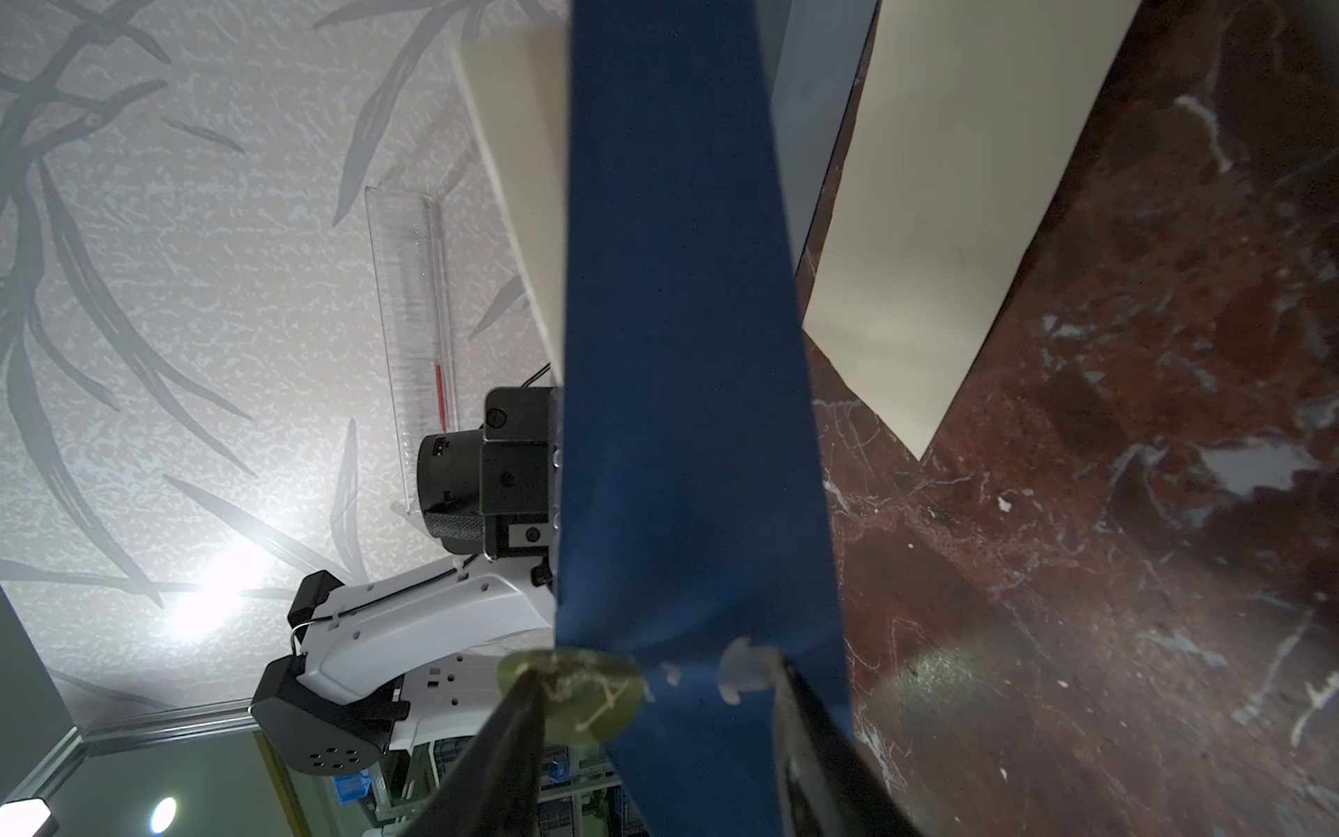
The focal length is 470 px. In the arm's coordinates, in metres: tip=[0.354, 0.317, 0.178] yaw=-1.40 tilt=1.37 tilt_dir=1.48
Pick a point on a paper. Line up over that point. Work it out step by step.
Paper: at (983, 82)
Spot straight below the gripper: (1276, 598)
Error right in the image ≈ -0.110 m
Error up in the image ≈ 0.161 m
Image right, in the arm's axes = (cos(yaw), sin(yaw)) = (cos(-1.40), sin(-1.40)) = (0.170, -0.985)
Image up, in the arm's axes = (-sin(yaw), cos(yaw)) = (0.985, 0.170)
Move = error right * image right + error up * image up = -0.110 * (0.170, -0.985) + 0.161 * (0.985, 0.170) = (0.140, 0.136) m
New position = tip + move = (0.354, 0.317) + (0.140, 0.136) = (0.494, 0.453) m
Distance to move = sqrt(0.140^2 + 0.136^2) = 0.195 m
Already lined up (within 0.02 m)? 0.195 >= 0.02, so no
